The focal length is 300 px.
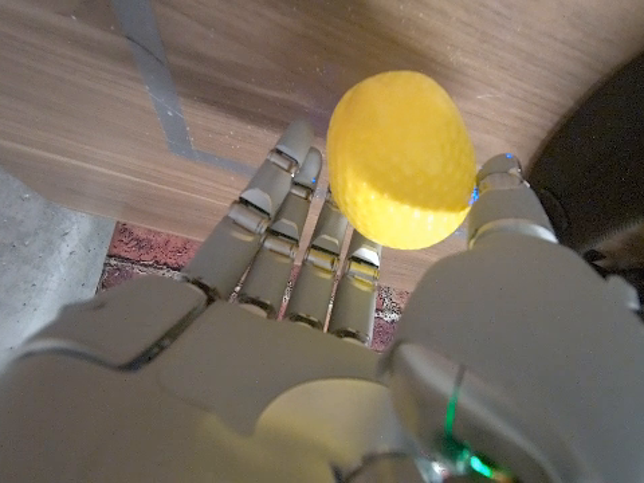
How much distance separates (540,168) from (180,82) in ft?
0.72

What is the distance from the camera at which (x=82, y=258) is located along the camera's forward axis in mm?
517

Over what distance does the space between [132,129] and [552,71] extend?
0.26 meters

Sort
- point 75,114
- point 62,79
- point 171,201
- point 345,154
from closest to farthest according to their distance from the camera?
1. point 345,154
2. point 62,79
3. point 75,114
4. point 171,201

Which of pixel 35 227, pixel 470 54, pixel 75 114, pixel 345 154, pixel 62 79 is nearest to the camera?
pixel 345 154

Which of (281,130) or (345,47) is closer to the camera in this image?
(345,47)

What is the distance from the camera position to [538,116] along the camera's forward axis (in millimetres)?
155

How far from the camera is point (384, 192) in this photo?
0.11m

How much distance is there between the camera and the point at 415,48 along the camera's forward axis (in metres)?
0.14

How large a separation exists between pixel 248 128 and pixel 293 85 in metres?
0.05

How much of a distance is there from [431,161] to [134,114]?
209 mm

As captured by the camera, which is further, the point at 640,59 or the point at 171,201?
the point at 171,201

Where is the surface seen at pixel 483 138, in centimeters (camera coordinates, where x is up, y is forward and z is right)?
(5.6, 17.6, 9.6)

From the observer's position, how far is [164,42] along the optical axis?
157mm

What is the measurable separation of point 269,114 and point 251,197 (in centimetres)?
9.8

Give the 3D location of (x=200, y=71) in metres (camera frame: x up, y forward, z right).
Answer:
(0.086, 0.169, -0.067)

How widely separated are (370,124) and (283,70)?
7.7 cm

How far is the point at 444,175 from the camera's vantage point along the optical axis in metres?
0.10

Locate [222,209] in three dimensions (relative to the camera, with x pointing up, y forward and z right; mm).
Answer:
(33, 343, -113)

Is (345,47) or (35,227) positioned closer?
(345,47)

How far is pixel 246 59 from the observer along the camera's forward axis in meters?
0.16

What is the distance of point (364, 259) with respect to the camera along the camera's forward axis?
13.5 centimetres

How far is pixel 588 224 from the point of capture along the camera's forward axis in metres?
0.15
